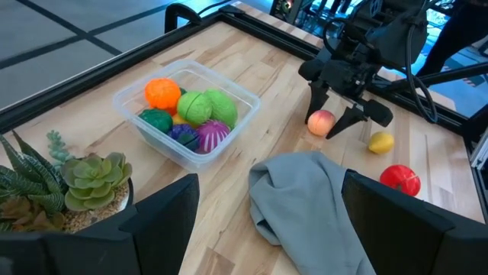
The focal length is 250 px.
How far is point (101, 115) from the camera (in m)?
0.395
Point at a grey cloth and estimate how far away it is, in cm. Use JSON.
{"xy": [299, 212], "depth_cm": 32.0}
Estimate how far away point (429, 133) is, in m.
0.595
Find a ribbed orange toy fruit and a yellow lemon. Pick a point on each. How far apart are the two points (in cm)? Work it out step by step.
Ribbed orange toy fruit: at (162, 91), depth ≈ 36.3 cm
Yellow lemon: at (382, 141), depth ≈ 47.4 cm
Difference across the image ≈ 39.4 cm
Depth difference = 47.4 - 36.3 = 11.1 cm
Total distance = √(difference across the image² + depth difference²) = √(39.4² + 11.1²) = 40.9 cm
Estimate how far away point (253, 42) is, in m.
0.684
